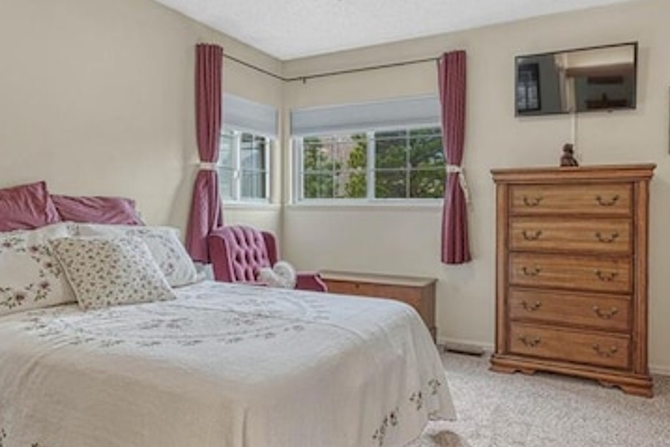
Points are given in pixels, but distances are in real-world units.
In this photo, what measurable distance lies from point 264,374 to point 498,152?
3059 millimetres

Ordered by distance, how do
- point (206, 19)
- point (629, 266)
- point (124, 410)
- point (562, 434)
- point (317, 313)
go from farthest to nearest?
point (206, 19)
point (629, 266)
point (562, 434)
point (317, 313)
point (124, 410)

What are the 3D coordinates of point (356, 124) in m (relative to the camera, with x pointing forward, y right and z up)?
(4.52, 0.19, 0.90)

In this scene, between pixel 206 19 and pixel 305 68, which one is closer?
pixel 206 19

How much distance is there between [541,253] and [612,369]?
0.81 meters

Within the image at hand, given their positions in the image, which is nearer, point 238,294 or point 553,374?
point 238,294

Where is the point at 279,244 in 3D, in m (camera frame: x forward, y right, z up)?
(4.86, -0.54, -0.19)

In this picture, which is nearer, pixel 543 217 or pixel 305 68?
pixel 543 217

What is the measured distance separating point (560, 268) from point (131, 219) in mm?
2732

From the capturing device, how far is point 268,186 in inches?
187

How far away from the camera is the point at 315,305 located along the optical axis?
227 centimetres

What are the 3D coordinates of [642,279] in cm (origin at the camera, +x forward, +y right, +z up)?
(306, 185, -33)

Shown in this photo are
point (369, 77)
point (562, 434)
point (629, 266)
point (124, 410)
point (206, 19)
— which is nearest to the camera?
point (124, 410)

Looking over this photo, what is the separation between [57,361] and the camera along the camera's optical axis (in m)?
1.64

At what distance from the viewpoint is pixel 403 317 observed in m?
2.22

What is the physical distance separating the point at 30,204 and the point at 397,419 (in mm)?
2089

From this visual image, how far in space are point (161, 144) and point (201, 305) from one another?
5.35 ft

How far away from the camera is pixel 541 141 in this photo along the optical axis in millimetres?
3774

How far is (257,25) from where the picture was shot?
12.6 ft

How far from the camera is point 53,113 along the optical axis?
9.22 feet

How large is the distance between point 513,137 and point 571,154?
0.47m

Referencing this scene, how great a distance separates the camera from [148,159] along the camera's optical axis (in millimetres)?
3399

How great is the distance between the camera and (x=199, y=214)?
143 inches
